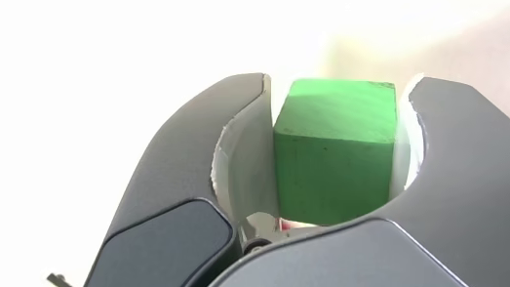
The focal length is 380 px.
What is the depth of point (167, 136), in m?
0.09
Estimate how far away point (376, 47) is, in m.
0.18
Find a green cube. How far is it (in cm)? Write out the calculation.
Position in the image: (336, 149)
Opposite edges: (274, 150), (392, 154)
Apparent size = √((392 - 274)² + (154 - 150)²) = 118 px
True size ≈ 3.3 cm
Depth = focal length × true size / apparent size = 380 × 3.3 / 118 = 10.6 cm
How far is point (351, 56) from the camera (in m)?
0.18
